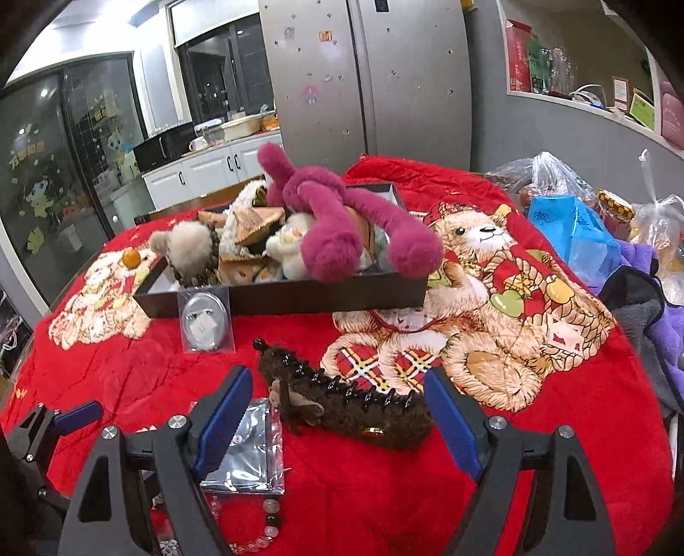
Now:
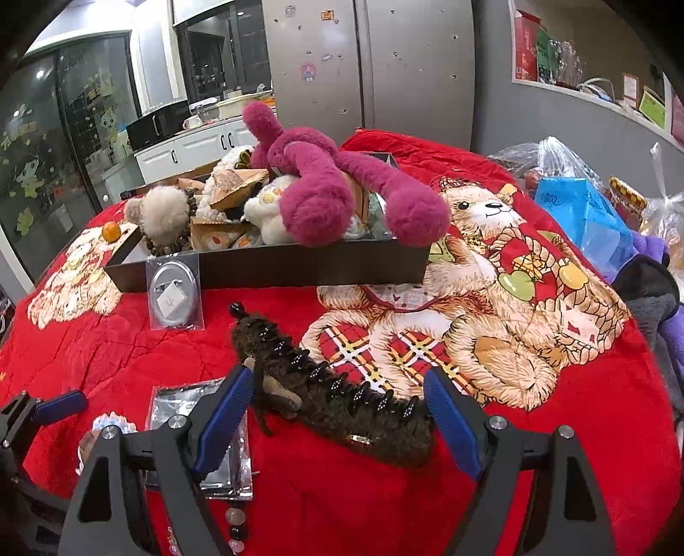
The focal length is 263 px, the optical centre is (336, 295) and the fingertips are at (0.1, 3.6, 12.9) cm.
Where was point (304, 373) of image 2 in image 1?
[323, 386]
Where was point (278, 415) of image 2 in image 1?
[304, 422]
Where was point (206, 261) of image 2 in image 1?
[235, 294]
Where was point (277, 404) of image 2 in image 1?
[303, 413]
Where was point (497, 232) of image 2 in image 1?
[490, 255]
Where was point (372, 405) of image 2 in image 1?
[380, 401]
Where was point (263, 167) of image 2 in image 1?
[278, 205]
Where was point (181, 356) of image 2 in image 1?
[216, 375]
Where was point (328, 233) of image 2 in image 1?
[343, 272]
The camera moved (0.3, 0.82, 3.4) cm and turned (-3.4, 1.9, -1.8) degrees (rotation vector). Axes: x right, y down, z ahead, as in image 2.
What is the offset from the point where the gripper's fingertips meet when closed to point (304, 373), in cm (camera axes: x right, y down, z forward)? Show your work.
In image 1: (323, 386)
Lens distortion: small
Without the rotation = (323, 386) rotated by (3.4, -1.9, 1.8) degrees = (312, 368)
Shift in x = 312 - 304 = 8 px, too small to triangulate
Estimated depth: about 12.7 cm
Right of the camera = (x - centre x) * depth / focal length = (304 - 336) * 12.7 / 263 = -1.5 cm
Down from the camera = (y - centre y) * depth / focal length = (373 - 295) * 12.7 / 263 = 3.8 cm
Offset = (right, down, depth) - fingertips = (-1.5, 3.8, 12.7) - (0.1, 3.6, 12.9) = (-1.6, 0.2, -0.2) cm
If I closed now, would that point be between the fingertips? yes
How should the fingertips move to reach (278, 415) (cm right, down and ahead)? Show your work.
In image 1: (304, 422)
Lens distortion: too large to triangulate
Estimated depth: about 13.2 cm
Right of the camera: about -3.2 cm
Down from the camera: about 6.6 cm
Offset = (right, down, depth) - fingertips = (-3.2, 6.6, 13.2) - (0.1, 3.6, 12.9) = (-3.3, 3.0, 0.3) cm
If I closed now, would that point be between the fingertips? no
